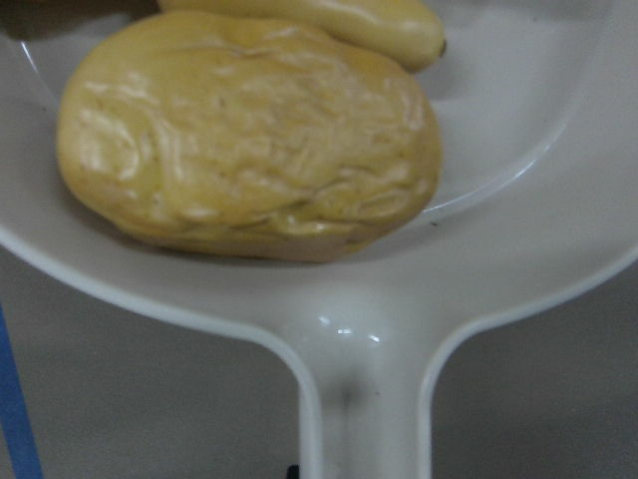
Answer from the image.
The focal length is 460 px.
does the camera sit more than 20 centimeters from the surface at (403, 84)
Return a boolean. False
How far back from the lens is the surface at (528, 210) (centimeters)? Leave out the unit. 14.9
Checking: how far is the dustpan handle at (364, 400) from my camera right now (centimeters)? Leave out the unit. 10.7
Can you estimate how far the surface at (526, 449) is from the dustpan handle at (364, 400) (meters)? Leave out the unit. 0.143
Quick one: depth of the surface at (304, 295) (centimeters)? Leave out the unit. 11.6
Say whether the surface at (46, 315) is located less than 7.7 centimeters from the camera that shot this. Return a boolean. False
